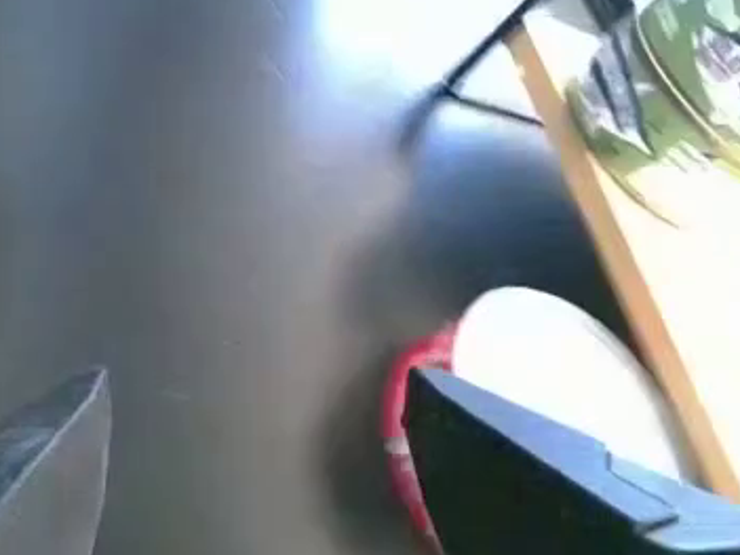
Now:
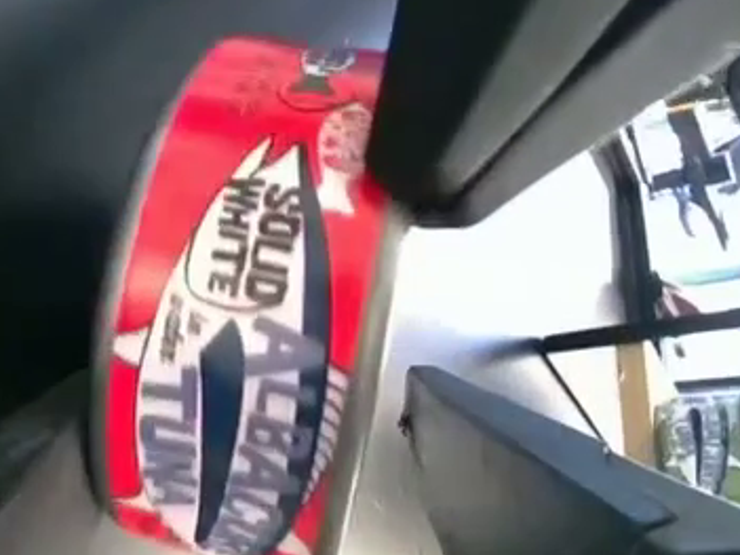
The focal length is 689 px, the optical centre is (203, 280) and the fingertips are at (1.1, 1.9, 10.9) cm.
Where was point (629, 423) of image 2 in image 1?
[541, 104]
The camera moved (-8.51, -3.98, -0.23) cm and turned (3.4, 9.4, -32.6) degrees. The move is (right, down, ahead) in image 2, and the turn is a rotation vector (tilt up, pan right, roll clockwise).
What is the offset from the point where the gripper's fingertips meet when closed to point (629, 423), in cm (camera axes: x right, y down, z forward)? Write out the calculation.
Same point in image 1: (541, 104)
Lens distortion: small
Without the rotation = (541, 104) rotated by (-3.4, -9.4, 32.6) degrees = (440, 319)
Disparity in x = 440 - 629 = -189 px
Pixels from centre = 440 - 203 = 237 px
Depth = (focal length · move right - pixels from centre · move ahead) / disparity = (689 · (-8.51) - 237 · (-0.23)) / (-189) = (-5863.39 - (-54.51)) / (-189) = -5808.88 / (-189) = 30.7 cm
Right of the camera ≈ 19.2 cm
Down from the camera ≈ 6.4 cm
From the fingertips = (right, down, depth) - fingertips = (19.2, 6.4, 30.7) - (1.1, 1.9, 10.9) = (18.1, 4.5, 19.8) cm
If I closed now, would that point be between the fingertips? no
